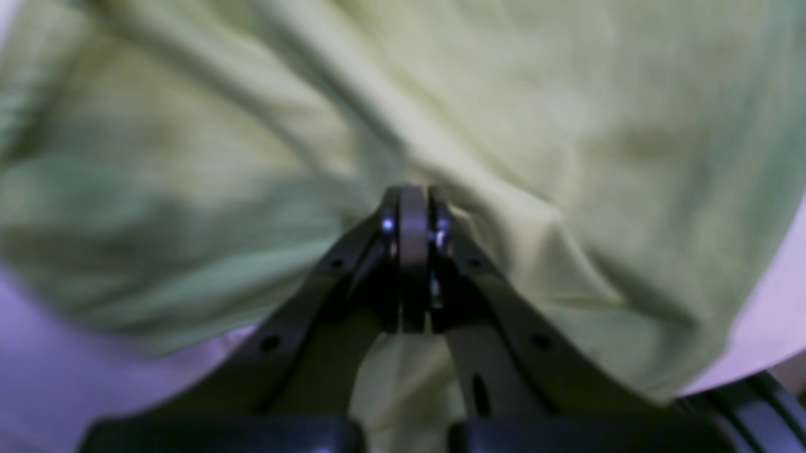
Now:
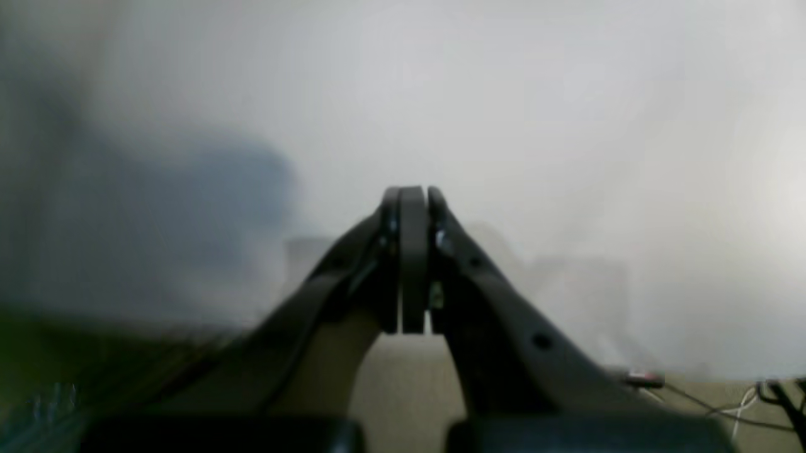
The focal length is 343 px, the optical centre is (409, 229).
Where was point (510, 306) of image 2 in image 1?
on the gripper
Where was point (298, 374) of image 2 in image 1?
on the gripper
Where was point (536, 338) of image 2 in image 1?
on the gripper
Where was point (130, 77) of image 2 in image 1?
out of view
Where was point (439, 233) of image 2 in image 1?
on the gripper
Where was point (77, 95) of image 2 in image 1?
out of view
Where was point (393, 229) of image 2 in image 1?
on the gripper
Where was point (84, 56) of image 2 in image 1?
out of view
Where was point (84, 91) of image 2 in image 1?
out of view
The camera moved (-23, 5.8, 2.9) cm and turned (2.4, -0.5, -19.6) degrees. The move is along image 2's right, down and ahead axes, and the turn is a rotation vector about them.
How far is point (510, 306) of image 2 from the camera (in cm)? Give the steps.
Match in image 1: it moves with the camera, so can't triangulate
Estimated depth ≈ 7.1 cm
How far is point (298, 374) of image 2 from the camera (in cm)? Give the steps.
Match in image 1: it moves with the camera, so can't triangulate
Estimated depth ≈ 5.9 cm
